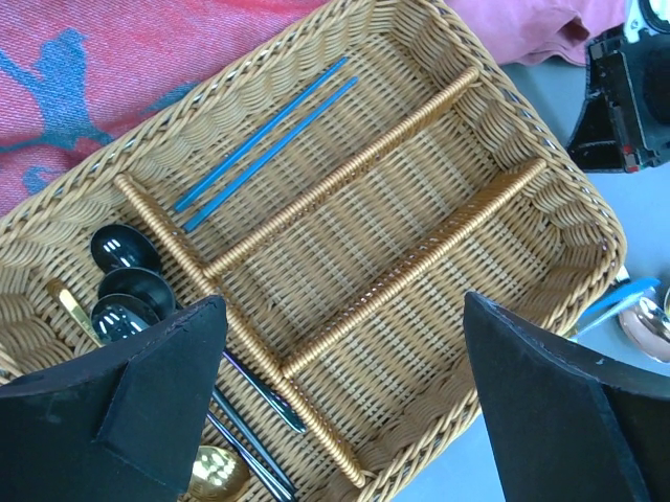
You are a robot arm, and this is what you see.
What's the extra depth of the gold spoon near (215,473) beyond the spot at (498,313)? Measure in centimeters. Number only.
17.2
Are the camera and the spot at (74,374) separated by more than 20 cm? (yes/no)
no
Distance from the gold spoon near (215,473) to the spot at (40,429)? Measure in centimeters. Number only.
27.1
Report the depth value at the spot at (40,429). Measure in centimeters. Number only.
6.0
